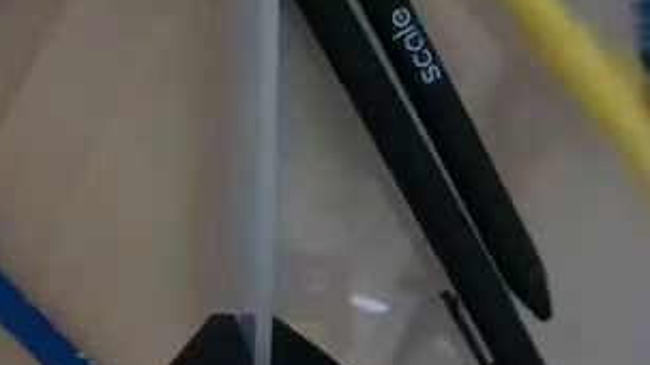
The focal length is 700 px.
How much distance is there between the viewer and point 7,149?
147 mm

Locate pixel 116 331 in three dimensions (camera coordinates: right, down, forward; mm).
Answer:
(-50, 36, 158)

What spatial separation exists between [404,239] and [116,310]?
0.082 m

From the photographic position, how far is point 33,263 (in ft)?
0.489

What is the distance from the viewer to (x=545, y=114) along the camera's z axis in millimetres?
224

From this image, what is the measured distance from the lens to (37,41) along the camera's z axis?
0.151 m

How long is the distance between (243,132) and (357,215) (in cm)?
3.9

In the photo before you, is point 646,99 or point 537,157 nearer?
point 537,157

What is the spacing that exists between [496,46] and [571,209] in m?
0.056

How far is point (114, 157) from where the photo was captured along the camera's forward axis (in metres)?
0.159

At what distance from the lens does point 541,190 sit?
22.3 cm

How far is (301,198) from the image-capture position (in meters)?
0.183

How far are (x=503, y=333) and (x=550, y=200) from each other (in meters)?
0.058

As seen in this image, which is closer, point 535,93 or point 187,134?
point 187,134

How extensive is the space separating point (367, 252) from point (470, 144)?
0.039m

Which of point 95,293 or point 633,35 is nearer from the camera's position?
point 95,293

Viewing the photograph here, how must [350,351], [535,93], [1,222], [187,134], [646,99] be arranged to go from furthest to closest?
[646,99] > [535,93] > [350,351] > [187,134] > [1,222]

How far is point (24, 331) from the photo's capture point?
0.473ft

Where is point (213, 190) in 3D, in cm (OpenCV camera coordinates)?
(-2.8, 0.2, 17.1)

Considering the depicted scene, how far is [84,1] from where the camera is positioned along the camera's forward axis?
0.513 ft

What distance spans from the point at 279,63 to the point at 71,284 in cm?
7.6

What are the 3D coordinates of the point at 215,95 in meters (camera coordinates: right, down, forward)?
(-0.027, -0.021, 0.172)

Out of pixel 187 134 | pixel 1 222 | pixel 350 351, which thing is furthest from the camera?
pixel 350 351
